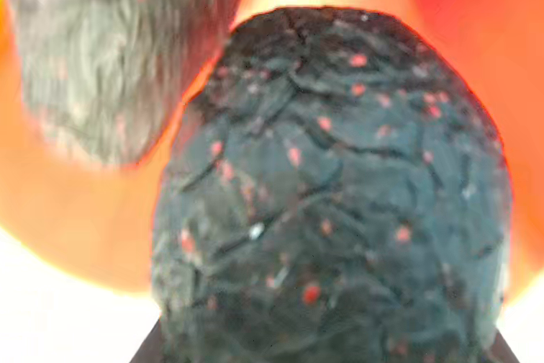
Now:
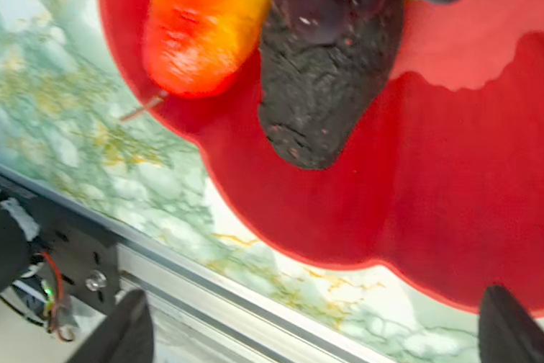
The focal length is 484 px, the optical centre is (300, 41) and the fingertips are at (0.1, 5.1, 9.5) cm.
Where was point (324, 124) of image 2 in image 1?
[117, 116]
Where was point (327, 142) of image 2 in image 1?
[127, 140]
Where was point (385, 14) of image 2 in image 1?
out of view
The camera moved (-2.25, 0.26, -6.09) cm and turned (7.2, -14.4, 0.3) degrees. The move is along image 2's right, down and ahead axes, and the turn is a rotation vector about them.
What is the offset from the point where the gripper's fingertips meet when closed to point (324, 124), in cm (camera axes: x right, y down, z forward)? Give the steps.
Same point in image 1: (117, 116)
Lens distortion: small
Without the rotation = (117, 116) rotated by (-7.2, 14.4, -0.3) degrees = (244, 174)
Shift in x = 244 - 324 = -80 px
Pixels from centre = 244 - 300 = -56 px
Depth = (focal length * move right - pixels from centre * move ahead) / shift = (484 * (-2.25) - (-56) * (-6.09)) / (-80) = (-1089 - 341.04) / (-80) = -1430.04 / (-80) = 17.9 cm
Right of the camera: about 0.9 cm
Down from the camera: about 2.9 cm
From the fingertips = (right, down, depth) - fingertips = (0.9, 2.9, 17.9) - (0.1, 5.1, 9.5) = (0.8, -2.2, 8.4) cm
Would closing now pinch that exact spot? no
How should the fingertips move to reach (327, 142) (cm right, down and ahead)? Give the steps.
Same point in image 1: (127, 140)
Lens distortion: small
Without the rotation = (127, 140) rotated by (-7.2, 14.4, -0.3) degrees = (253, 199)
Shift in x = 253 - 327 = -74 px
Pixels from centre = 253 - 300 = -47 px
Depth = (focal length * move right - pixels from centre * move ahead) / shift = (484 * (-2.25) - (-47) * (-6.09)) / (-74) = (-1089 - 286.23) / (-74) = -1375.23 / (-74) = 18.6 cm
Right of the camera: about 1.0 cm
Down from the camera: about 3.6 cm
From the fingertips = (right, down, depth) - fingertips = (1.0, 3.6, 18.6) - (0.1, 5.1, 9.5) = (0.9, -1.5, 9.1) cm
Would closing now pinch that exact spot? no
